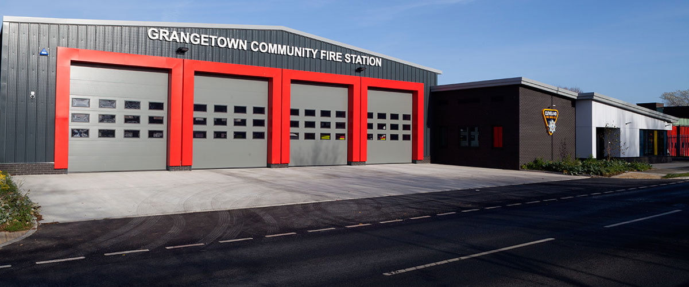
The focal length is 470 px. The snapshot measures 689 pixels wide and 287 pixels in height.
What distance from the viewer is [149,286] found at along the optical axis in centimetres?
544

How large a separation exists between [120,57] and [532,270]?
1842cm

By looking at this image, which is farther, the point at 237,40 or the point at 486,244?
the point at 237,40

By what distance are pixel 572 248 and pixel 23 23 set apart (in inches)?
777

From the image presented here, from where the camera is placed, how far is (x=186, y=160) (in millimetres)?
20781

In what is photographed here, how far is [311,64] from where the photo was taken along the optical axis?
2456 cm

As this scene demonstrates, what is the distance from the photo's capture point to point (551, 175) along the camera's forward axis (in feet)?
73.7

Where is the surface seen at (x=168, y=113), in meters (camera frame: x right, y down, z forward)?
(-7.75, -1.33, 20.70)

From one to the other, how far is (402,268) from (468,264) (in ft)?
3.08

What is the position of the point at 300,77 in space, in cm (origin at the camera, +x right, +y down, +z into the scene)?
(-224, -339, 2400)

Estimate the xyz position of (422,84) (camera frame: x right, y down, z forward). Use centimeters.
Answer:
(479, -366, 2892)

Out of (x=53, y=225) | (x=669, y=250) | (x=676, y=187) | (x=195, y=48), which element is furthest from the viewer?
(x=195, y=48)

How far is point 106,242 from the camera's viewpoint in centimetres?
783

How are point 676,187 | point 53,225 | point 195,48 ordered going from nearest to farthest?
point 53,225
point 676,187
point 195,48

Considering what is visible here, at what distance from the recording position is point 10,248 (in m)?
7.34

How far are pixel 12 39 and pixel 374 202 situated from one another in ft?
49.2

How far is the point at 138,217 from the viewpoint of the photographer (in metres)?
10.2

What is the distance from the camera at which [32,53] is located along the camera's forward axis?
17.9m

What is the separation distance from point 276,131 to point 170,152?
16.9 ft

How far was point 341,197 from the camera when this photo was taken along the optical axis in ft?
45.5

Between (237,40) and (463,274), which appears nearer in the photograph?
(463,274)

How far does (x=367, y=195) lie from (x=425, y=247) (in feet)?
22.7

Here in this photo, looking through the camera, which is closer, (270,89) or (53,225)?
(53,225)
